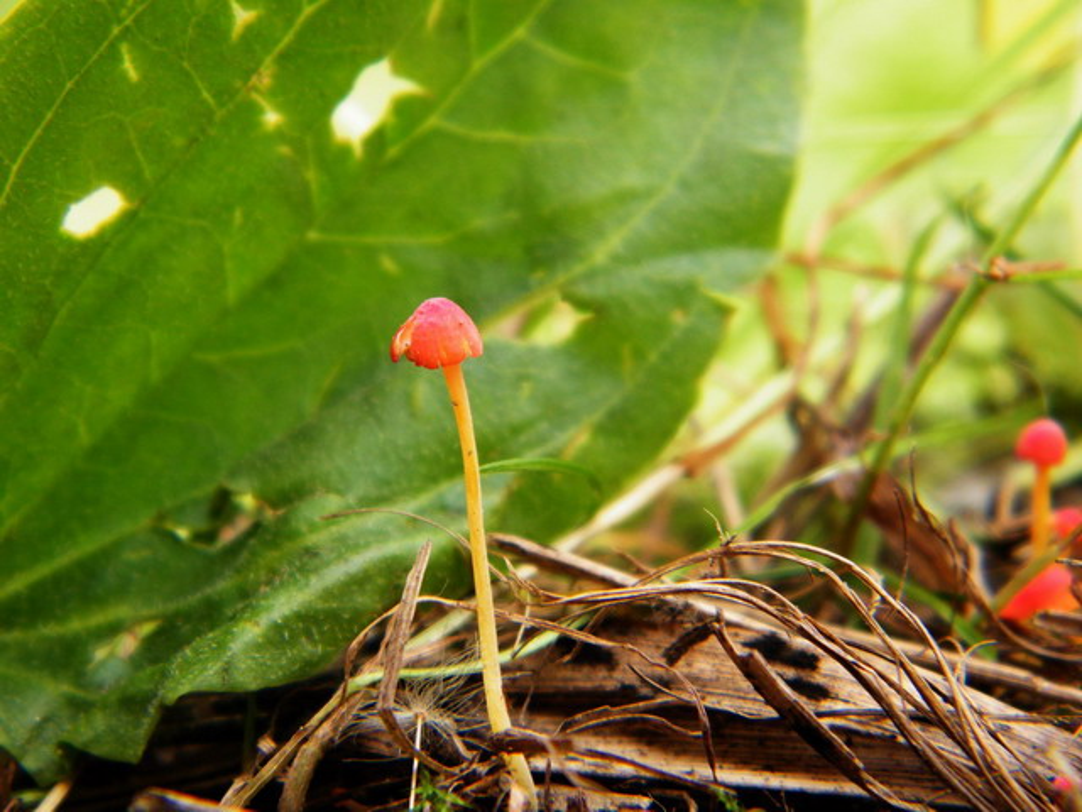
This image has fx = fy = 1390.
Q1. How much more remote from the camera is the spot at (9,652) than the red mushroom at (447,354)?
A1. 2.2 cm

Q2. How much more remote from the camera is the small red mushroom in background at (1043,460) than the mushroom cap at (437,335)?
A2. 3.8 cm

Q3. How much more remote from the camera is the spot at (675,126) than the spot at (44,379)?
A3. 2.7 cm

